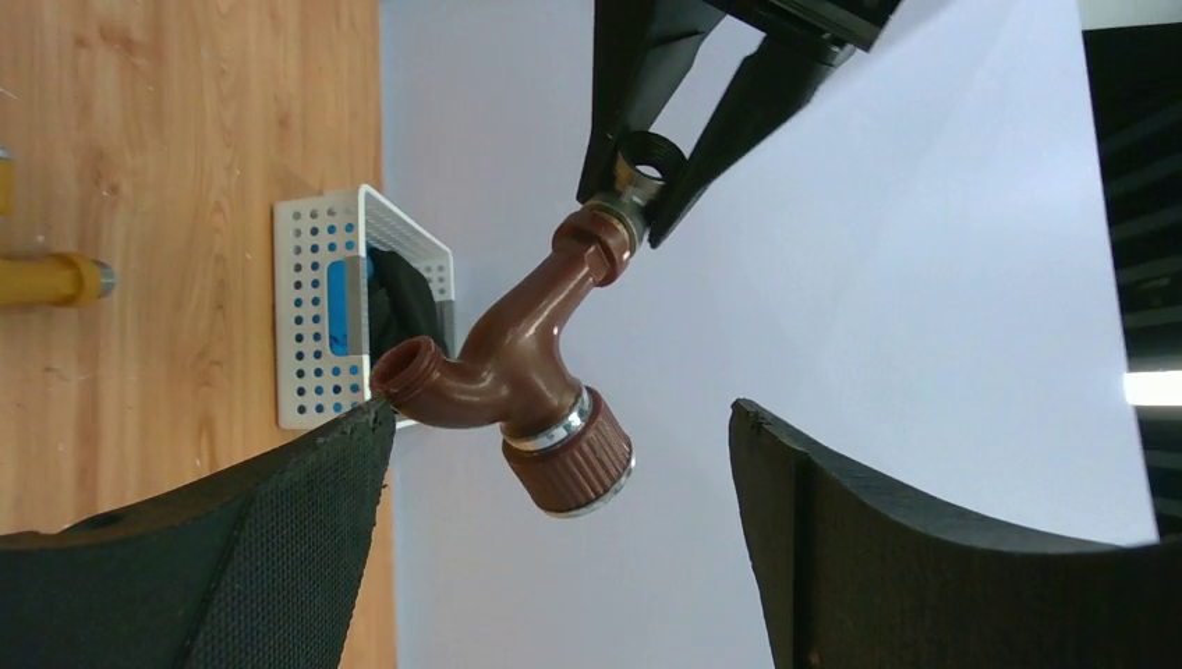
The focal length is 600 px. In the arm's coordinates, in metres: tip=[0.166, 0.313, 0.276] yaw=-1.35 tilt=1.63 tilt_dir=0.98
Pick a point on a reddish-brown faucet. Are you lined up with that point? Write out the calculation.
Reddish-brown faucet: pixel (506, 383)
Spot straight below the gripper: left of the image
Gap right in the image ≈ -0.004 m
Gap up in the image ≈ 0.020 m
Image right, in the arm's axes = (cos(yaw), sin(yaw)) = (cos(-1.35), sin(-1.35)) = (0.219, -0.976)
Image up, in the arm's axes = (-sin(yaw), cos(yaw)) = (0.976, 0.219)
Move = gap right × image right + gap up × image up = -0.004 × (0.219, -0.976) + 0.020 × (0.976, 0.219) = (0.019, 0.008) m
New position = tip + move = (0.166, 0.313) + (0.019, 0.008) = (0.185, 0.321) m
Distance to move = √(0.019² + 0.008²) = 0.021 m
Lined up (within 0.02 m)? 0.021 ≥ 0.02, so no
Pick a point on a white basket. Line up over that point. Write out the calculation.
White basket: pixel (342, 222)
Spot straight below the gripper: left of the image
Gap right in the image ≈ -0.090 m, ignoring height (the point only appears right of the landing spot because of the viewpoint)
Gap up in the image ≈ 0.352 m
Image right, in the arm's axes = (cos(yaw), sin(yaw)) = (cos(-1.35), sin(-1.35)) = (0.219, -0.976)
Image up, in the arm's axes = (-sin(yaw), cos(yaw)) = (0.976, 0.219)
Move = gap right × image right + gap up × image up = -0.090 × (0.219, -0.976) + 0.352 × (0.976, 0.219) = (0.324, 0.165) m
New position = tip + move = (0.166, 0.313) + (0.324, 0.165) = (0.490, 0.478) m
Distance to move = √(0.324² + 0.165²) = 0.364 m
Already lined up (within 0.02 m)? 0.364 ≥ 0.02, so no
